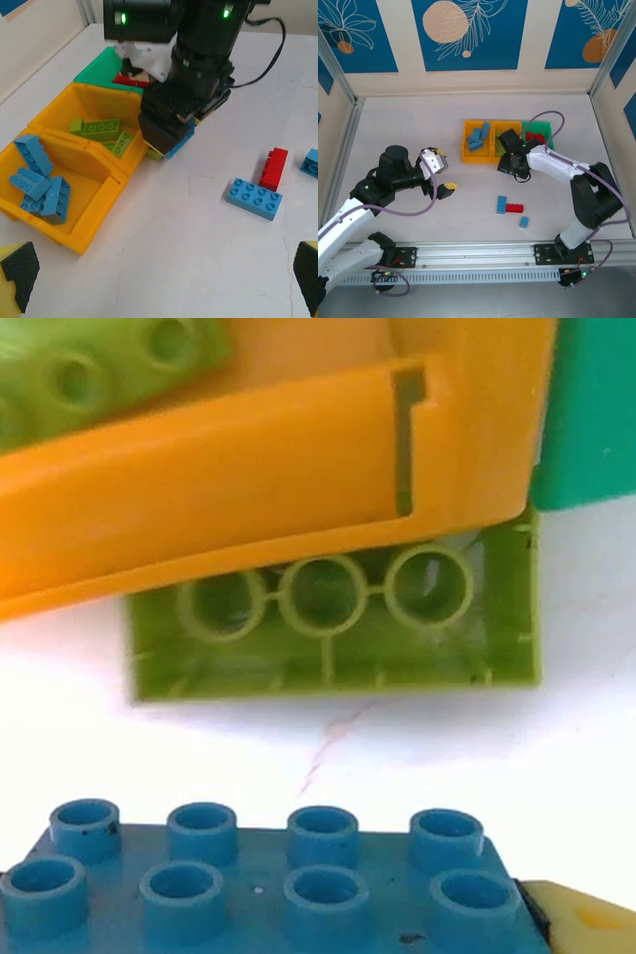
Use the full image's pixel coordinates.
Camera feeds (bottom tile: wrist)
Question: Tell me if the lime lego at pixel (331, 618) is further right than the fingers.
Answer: Yep.

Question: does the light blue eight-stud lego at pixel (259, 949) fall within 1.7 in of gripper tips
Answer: Yep.

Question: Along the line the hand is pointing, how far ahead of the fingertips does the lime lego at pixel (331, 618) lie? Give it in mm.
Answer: 35

